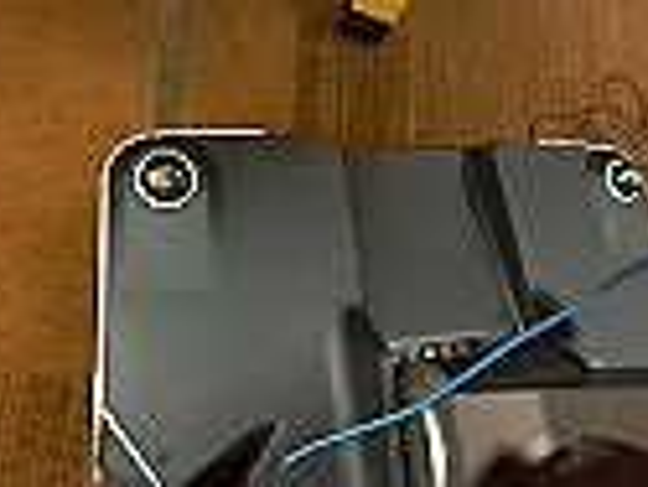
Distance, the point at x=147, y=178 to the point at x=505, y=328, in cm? 39.2 cm
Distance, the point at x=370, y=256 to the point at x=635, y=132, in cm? 85.2 cm
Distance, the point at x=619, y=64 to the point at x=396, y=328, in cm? 95.0 cm
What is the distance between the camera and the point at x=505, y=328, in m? 0.502 m
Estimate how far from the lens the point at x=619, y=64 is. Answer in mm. 1030 mm
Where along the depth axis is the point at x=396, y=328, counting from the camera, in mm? 481 mm
